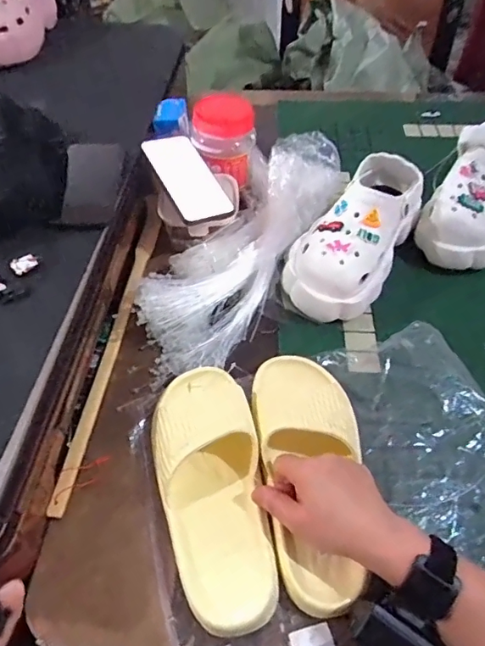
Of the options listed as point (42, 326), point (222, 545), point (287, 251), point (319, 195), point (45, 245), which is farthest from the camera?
point (319, 195)

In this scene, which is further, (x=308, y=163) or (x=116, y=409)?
(x=308, y=163)

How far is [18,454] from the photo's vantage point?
42.3 centimetres

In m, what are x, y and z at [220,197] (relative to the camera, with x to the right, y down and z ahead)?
(-0.029, -0.172, 0.681)

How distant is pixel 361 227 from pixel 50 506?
461mm

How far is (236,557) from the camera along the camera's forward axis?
43.9 centimetres

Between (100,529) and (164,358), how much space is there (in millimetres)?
194

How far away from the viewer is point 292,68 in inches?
44.41

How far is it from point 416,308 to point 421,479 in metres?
0.26

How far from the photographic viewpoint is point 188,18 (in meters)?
1.25

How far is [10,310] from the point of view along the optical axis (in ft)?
1.66

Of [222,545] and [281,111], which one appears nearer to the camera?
[222,545]

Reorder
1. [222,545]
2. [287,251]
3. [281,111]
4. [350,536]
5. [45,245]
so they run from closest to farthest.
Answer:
[350,536] < [222,545] < [45,245] < [287,251] < [281,111]

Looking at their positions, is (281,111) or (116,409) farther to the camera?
(281,111)

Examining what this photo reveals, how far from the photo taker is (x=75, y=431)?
0.54 meters

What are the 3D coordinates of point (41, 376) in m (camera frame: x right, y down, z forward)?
(-0.187, 0.050, 0.466)

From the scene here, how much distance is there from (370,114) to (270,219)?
35.3 centimetres

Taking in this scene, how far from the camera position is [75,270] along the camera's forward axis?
0.54 meters

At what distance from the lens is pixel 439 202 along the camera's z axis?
665 mm

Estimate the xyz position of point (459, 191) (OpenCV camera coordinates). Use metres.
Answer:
(0.292, -0.178, 0.673)

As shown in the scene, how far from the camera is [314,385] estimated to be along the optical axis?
1.775 ft

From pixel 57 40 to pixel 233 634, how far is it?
3.151ft

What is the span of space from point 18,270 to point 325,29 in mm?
961
